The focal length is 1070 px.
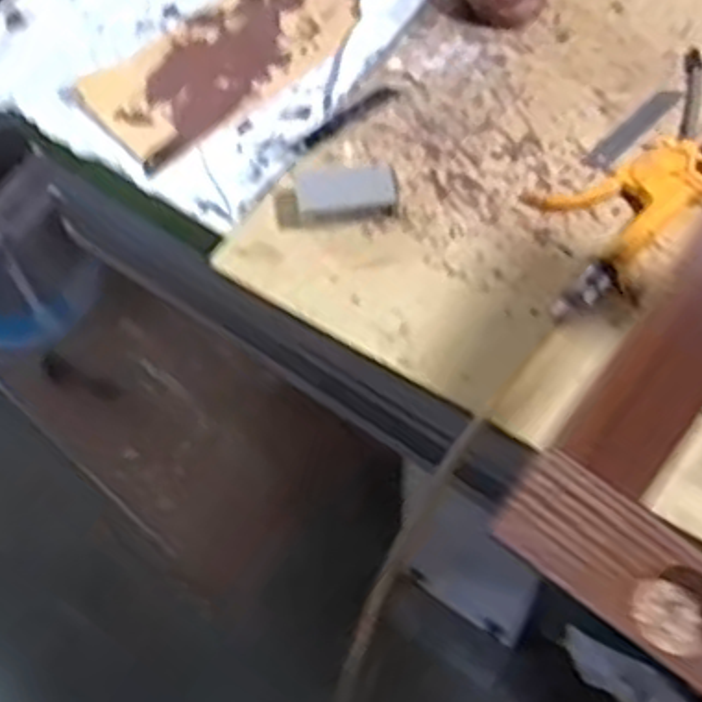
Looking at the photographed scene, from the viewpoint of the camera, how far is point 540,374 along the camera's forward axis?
2.268 feet

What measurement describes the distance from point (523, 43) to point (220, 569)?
95.0cm

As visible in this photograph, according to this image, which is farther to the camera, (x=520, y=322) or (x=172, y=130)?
(x=172, y=130)

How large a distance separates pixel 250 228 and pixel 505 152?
19.5 centimetres

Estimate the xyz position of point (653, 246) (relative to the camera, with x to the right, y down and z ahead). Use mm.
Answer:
(203, -71, 733)

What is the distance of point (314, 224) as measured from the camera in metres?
0.743

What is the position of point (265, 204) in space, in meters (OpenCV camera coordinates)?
(-0.062, -0.106, 0.761)

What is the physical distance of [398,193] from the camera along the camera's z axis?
0.747m

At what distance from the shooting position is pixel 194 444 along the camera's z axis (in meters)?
1.666

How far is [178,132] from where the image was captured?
2.668 feet

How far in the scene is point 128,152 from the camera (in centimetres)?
79.9

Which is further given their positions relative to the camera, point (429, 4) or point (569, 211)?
point (429, 4)

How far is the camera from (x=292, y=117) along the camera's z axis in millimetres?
819

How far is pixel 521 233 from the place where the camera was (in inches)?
29.37

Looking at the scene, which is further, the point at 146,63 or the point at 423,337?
the point at 146,63

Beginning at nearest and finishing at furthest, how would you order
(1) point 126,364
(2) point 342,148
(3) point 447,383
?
1. (3) point 447,383
2. (2) point 342,148
3. (1) point 126,364

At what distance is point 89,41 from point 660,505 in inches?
22.15

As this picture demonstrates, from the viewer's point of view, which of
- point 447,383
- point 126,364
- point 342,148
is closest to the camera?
point 447,383

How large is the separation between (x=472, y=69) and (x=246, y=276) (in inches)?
9.97

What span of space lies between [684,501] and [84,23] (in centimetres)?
59.2

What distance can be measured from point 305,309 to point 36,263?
3.337 ft

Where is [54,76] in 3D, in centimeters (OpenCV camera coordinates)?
(-23.6, -21.9, 83.4)

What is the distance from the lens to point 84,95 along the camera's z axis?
32.41 inches
